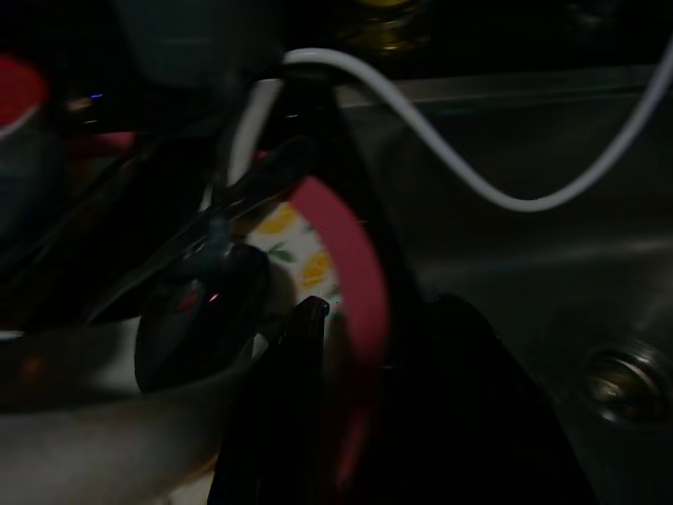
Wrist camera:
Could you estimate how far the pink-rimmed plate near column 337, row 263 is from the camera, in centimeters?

Estimated at 14.5 centimeters.

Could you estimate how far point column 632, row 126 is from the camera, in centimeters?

Estimated at 34.9 centimeters.

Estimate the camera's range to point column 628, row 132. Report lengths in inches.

Its depth is about 13.8 inches.

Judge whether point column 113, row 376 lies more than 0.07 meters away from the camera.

yes

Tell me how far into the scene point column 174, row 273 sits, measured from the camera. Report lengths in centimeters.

Close to 14.9 centimeters.

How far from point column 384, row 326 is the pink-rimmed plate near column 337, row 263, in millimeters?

Roughly 29 millimeters.

